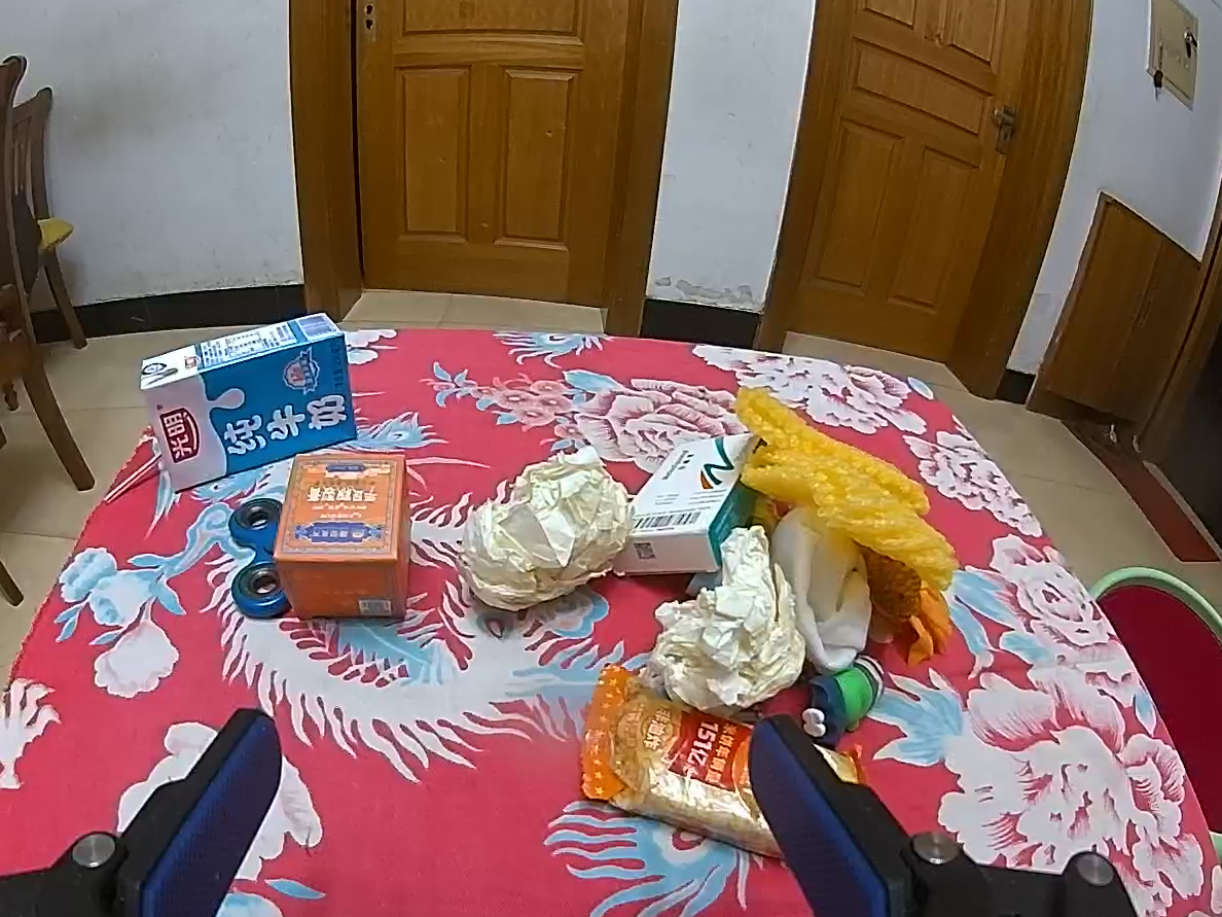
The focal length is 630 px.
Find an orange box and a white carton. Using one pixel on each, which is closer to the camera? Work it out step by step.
Orange box: pixel (346, 524), depth ≈ 21.6 cm
White carton: pixel (693, 500), depth ≈ 25.4 cm
Compare the depths: 21.6 < 25.4
Closer: orange box
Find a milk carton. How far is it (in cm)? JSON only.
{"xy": [265, 393], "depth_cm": 29.5}
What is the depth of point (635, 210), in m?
1.503
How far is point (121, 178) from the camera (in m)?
1.396
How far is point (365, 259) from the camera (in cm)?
188.5
